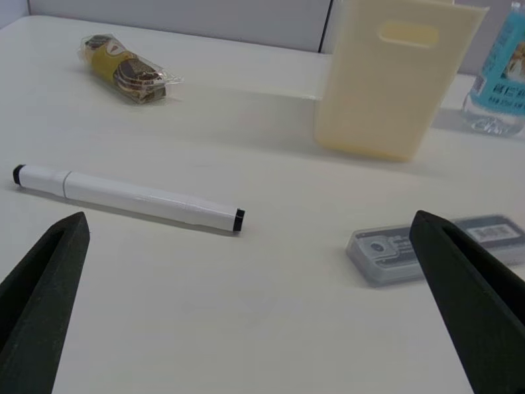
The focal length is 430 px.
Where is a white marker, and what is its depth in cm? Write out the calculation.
Pixel: (82, 188)
Opposite edges: (12, 173), (241, 221)
Span in the image = √((241 - 12)² + (221 - 173)²) = 234 px
Actual span ≈ 15.3 cm
Depth = focal length × actual span / span in the image = 430 × 15.3 / 234 = 28.1 cm
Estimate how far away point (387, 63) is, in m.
0.321
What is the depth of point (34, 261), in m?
0.097
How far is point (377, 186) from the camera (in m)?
0.337
